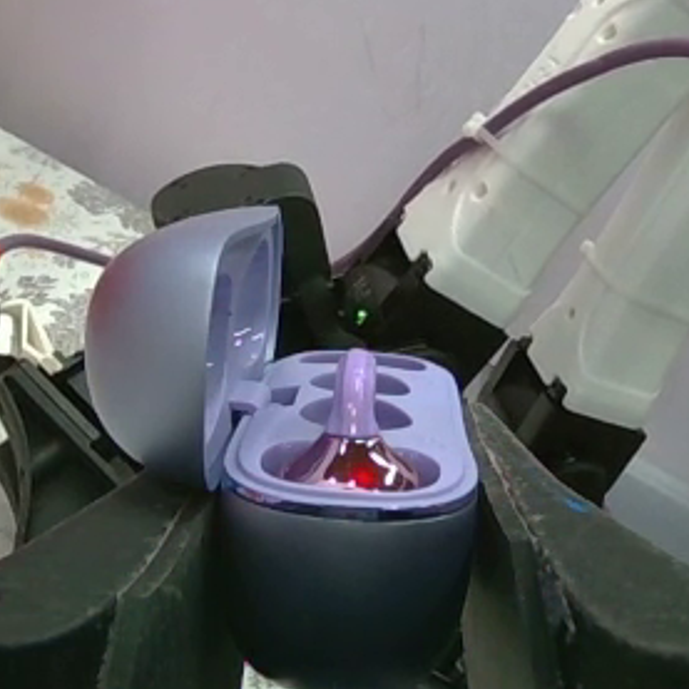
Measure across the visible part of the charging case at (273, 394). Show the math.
Real size ≈ 5.5 cm
Endpoints: (169, 226), (436, 658)
Apparent size = √((436 - 169)² + (658 - 226)²) = 508 px
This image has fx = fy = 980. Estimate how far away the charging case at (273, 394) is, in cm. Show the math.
Depth = focal length · real size / apparent size = 980 · 5.5 / 508 = 10.6 cm
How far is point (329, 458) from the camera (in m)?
0.107
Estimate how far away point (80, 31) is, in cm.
82.5
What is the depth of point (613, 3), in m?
0.408
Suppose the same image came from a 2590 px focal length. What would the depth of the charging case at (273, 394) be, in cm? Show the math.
Depth = focal length · real size / apparent size = 2590 · 5.5 / 508 = 28.0 cm
